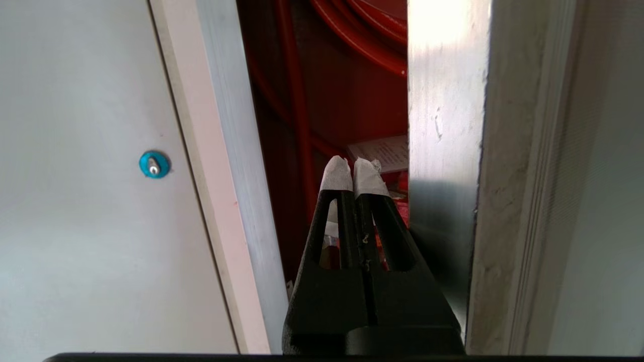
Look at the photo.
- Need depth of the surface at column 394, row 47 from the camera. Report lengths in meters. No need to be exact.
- It's roughly 0.39 m from the lens.
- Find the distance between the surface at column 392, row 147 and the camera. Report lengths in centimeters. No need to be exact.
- Somewhere near 43 cm.
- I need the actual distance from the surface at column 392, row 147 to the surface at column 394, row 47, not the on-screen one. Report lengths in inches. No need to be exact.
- Roughly 5 in in a straight line.
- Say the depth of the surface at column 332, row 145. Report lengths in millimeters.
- I'd say 460 mm.
